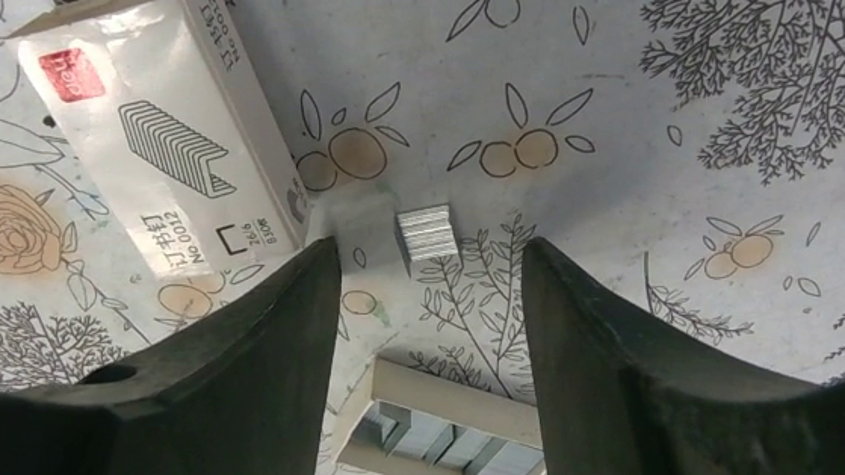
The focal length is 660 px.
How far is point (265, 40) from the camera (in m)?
0.121
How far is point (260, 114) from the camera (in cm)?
12.2
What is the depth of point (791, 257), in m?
0.155
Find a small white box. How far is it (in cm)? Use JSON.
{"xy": [135, 55], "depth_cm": 10.4}
